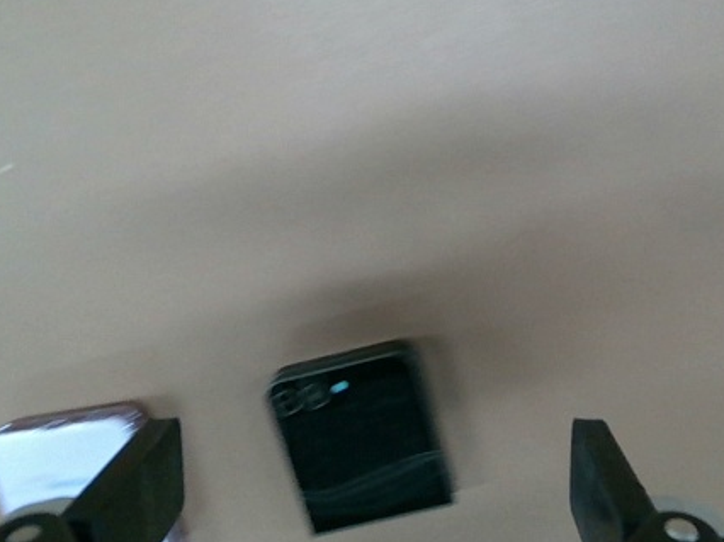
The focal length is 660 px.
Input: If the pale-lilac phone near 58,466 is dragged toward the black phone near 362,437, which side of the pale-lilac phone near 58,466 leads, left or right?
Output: right
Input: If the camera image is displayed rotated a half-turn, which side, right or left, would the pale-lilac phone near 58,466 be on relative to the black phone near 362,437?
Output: right
